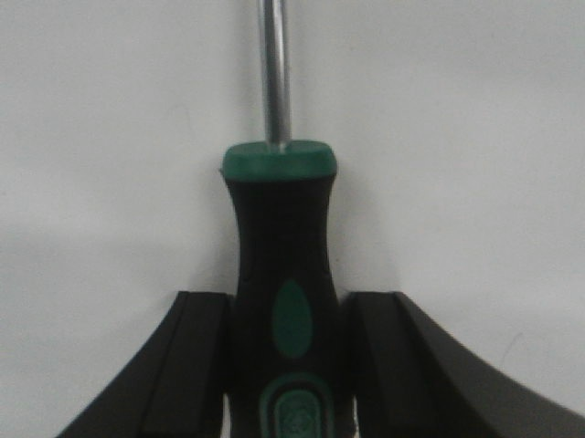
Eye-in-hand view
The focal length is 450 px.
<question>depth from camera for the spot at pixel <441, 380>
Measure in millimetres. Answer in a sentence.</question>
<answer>The camera is 75 mm from the spot at pixel <441, 380>.</answer>
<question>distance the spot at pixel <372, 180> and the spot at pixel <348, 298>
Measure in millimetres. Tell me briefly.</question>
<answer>Best guess: 31 mm.</answer>
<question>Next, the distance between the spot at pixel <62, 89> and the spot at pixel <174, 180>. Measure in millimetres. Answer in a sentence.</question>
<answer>They're about 32 mm apart.</answer>
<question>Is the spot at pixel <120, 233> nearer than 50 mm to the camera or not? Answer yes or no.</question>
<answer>No.</answer>
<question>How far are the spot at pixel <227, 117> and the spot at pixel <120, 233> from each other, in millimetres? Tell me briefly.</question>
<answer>~39 mm</answer>
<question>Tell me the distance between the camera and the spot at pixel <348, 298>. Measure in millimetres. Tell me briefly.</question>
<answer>Looks like 114 mm.</answer>
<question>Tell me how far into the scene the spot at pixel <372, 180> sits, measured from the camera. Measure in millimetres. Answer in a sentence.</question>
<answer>Its depth is about 114 mm.</answer>
